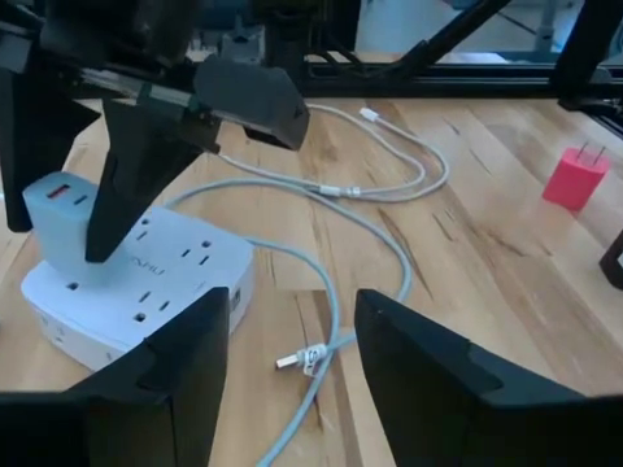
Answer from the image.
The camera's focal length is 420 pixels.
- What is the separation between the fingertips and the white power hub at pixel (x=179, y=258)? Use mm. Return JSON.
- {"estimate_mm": 143}
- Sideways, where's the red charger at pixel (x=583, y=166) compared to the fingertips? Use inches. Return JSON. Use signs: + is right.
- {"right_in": 10.3}
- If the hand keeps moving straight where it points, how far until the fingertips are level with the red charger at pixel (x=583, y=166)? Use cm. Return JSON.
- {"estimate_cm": 25.3}
